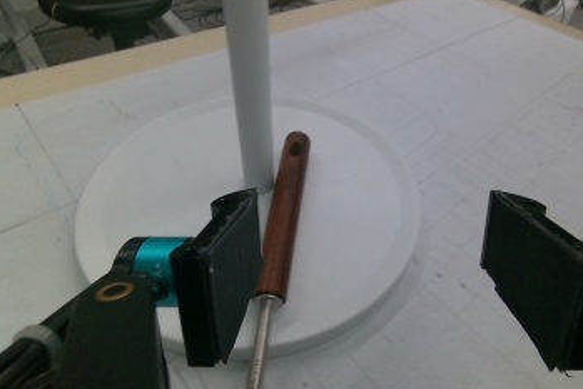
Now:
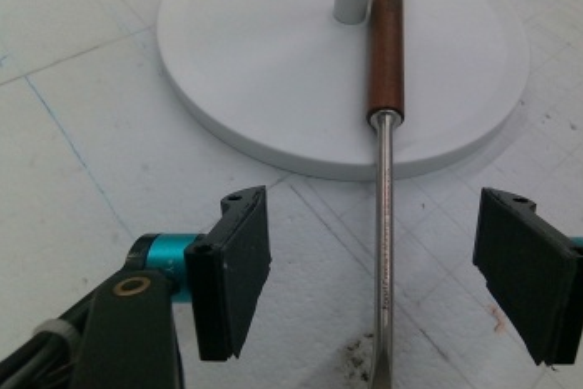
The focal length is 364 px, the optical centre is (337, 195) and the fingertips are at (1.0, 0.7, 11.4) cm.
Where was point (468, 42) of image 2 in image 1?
[366, 207]
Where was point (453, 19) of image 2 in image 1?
[356, 184]
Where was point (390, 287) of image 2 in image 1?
out of view
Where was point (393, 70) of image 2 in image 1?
[280, 251]
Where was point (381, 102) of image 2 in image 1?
[263, 286]
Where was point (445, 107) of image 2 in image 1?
[335, 278]
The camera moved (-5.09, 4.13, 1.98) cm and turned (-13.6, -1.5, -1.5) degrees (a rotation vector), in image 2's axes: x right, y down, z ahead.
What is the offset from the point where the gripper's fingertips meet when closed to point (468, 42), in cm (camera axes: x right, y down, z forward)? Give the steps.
Match in image 1: (366, 207)
Lens distortion: small
With the camera's turn undone = (366, 207) rotated by (13.6, 1.5, 1.5) degrees = (377, 120)
Shift in x = 377 - 468 = -91 px
Pixels from centre = 377 - 337 = 40 px
Depth = (focal length * move right - pixels from centre * move ahead) / shift = (364 * (-5.09) - 40 * 1.98) / (-91) = (-1852.76 - 79.2) / (-91) = -1931.96 / (-91) = 21.2 cm
Right of the camera = (x - centre x) * depth / focal length = (468 - 337) * 21.2 / 364 = 7.6 cm
Down from the camera = (y - centre y) * depth / focal length = (42 - 195) * 21.2 / 364 = -8.9 cm
Offset = (right, down, depth) - fingertips = (7.6, -8.9, 21.2) - (1.0, 0.7, 11.4) = (6.6, -9.6, 9.8) cm
Is that point where the fingertips would close? no
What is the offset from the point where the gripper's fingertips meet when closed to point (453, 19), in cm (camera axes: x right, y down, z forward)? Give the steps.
Match in image 1: (356, 184)
Lens distortion: small
With the camera's turn undone = (356, 184) rotated by (13.6, 1.5, 1.5) degrees = (368, 96)
Shift in x = 368 - 453 = -85 px
Pixels from centre = 368 - 337 = 31 px
Depth = (focal length * move right - pixels from centre * move ahead) / shift = (364 * (-5.09) - 31 * 1.98) / (-85) = (-1852.76 - 61.38) / (-85) = -1914.14 / (-85) = 22.5 cm
Right of the camera = (x - centre x) * depth / focal length = (453 - 337) * 22.5 / 364 = 7.2 cm
Down from the camera = (y - centre y) * depth / focal length = (19 - 195) * 22.5 / 364 = -10.9 cm
Offset = (right, down, depth) - fingertips = (7.2, -10.9, 22.5) - (1.0, 0.7, 11.4) = (6.2, -11.6, 11.1) cm
Is that point where the fingertips would close? no
